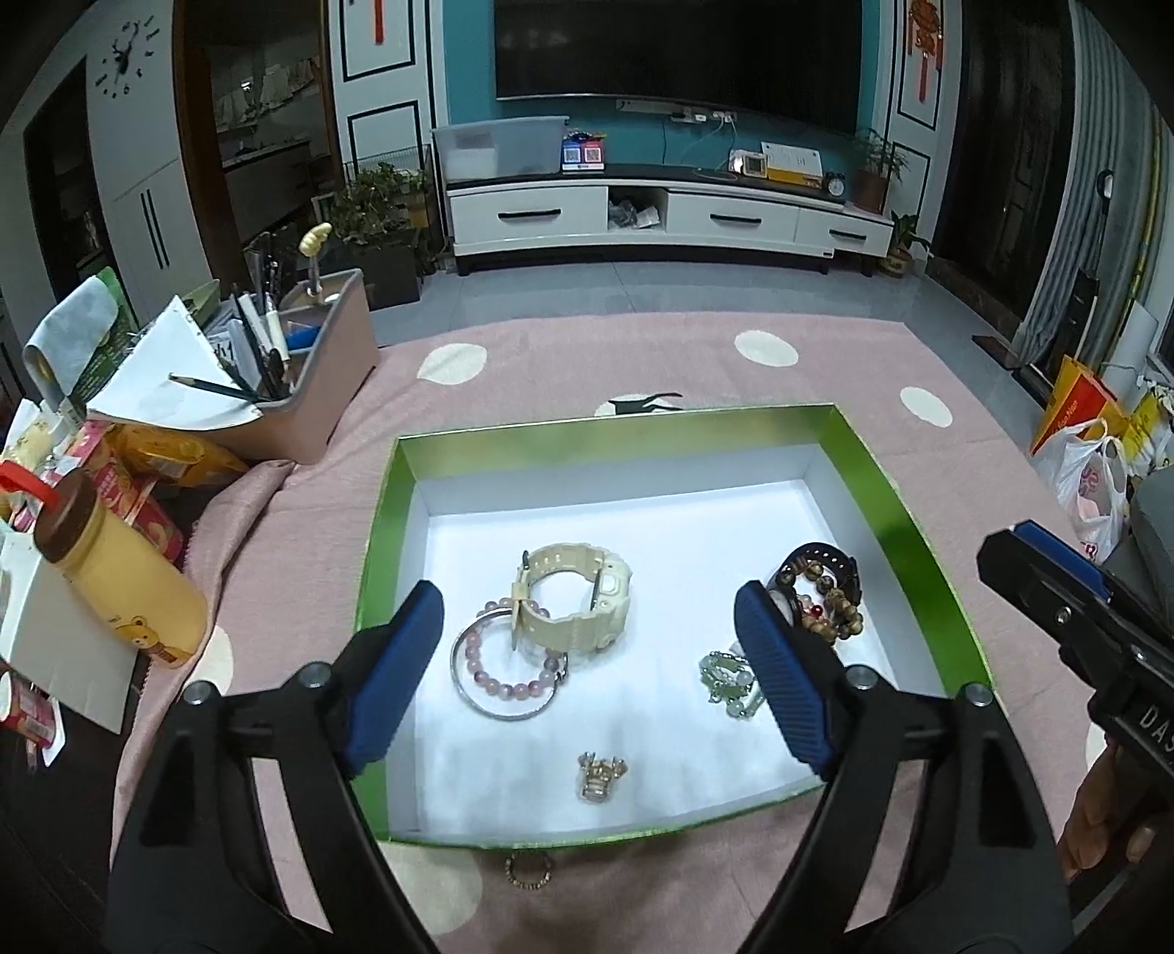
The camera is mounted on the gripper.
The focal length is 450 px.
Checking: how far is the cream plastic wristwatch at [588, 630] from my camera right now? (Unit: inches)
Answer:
8.0 inches.
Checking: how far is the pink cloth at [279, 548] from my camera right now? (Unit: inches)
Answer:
10.5 inches.
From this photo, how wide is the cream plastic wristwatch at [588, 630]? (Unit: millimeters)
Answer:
57 millimeters.
